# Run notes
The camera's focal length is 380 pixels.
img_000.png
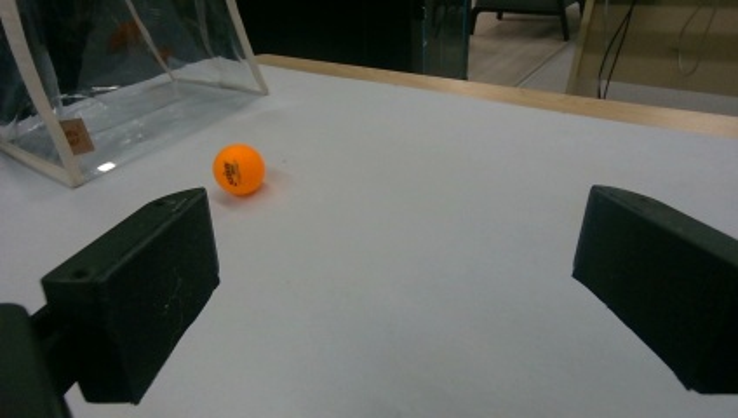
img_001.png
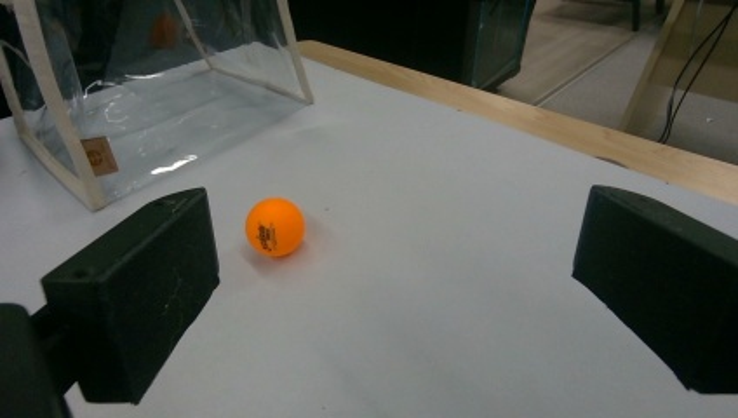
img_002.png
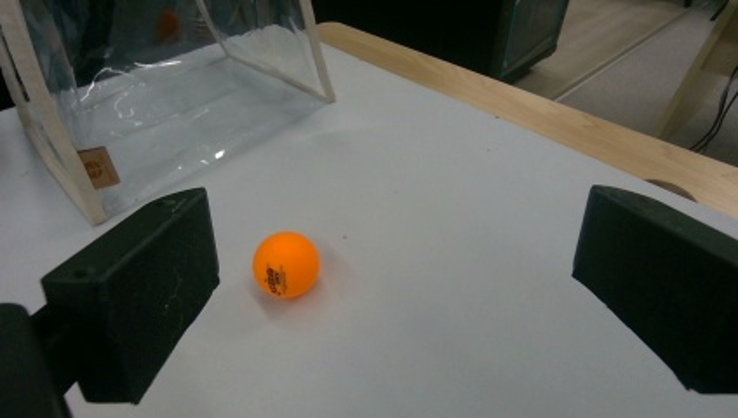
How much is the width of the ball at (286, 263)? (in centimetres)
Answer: 3.8 centimeters.
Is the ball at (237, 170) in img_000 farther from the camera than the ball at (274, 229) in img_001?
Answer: Yes.
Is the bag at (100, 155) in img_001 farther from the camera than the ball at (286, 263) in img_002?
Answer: Yes.
